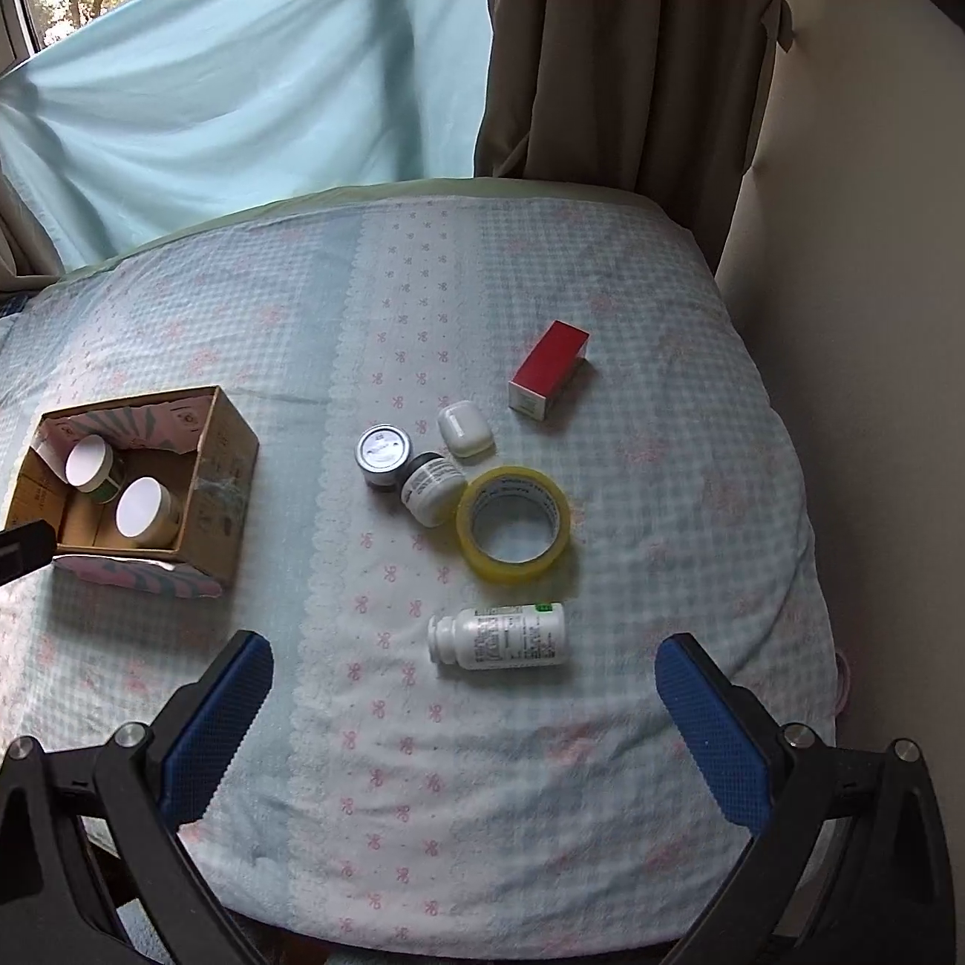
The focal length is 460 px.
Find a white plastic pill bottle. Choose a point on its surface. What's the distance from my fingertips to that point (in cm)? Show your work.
Where the fingertips would meet: pixel (464, 632), depth ≈ 12.9 cm
White plastic pill bottle: pixel (501, 637), depth ≈ 33.2 cm
Forward = object depth - fingertip depth = 33.2 - 12.9 = 20.3 cm
Right of the fingertips ≈ 3.0 cm
Down from the fingertips ≈ 6.1 cm
Distance = sqrt(forward^2 + right^2 + down^2) = sqrt(20.3^2 + 3.0^2 + 6.1^2) = 21.4 cm
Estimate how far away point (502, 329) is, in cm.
50.5
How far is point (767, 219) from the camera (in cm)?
52.9
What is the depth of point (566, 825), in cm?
29.6
